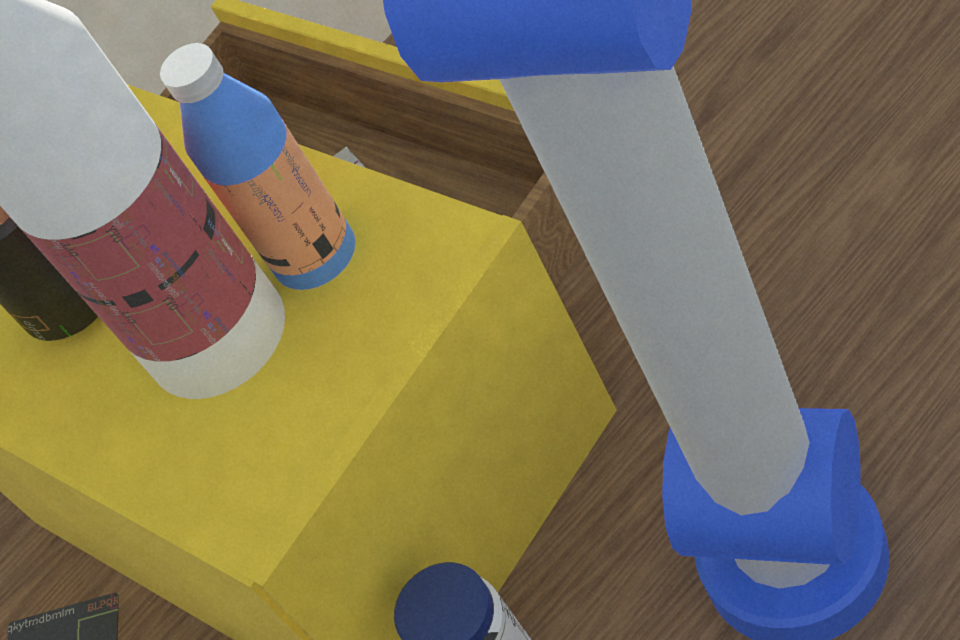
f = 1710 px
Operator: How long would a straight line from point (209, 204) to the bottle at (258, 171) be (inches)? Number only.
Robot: 1.3
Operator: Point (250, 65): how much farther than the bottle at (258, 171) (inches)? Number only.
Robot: 12.2
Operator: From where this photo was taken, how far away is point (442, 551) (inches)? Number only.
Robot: 40.1
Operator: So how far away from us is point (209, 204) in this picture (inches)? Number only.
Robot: 36.4
